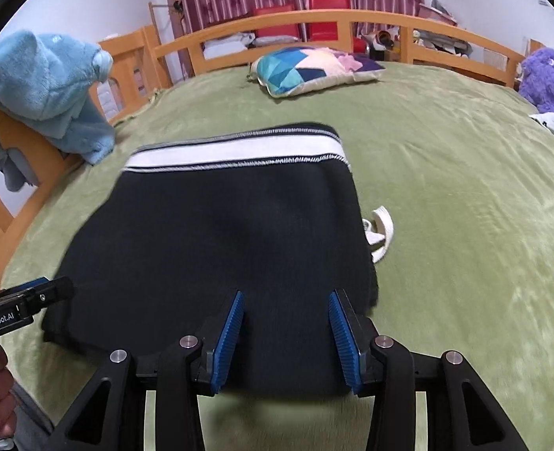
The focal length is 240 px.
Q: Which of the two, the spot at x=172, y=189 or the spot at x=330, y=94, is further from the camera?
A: The spot at x=330, y=94.
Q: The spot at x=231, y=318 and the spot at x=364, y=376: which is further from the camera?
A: The spot at x=231, y=318.
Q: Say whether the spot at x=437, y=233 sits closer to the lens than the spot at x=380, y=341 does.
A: No.
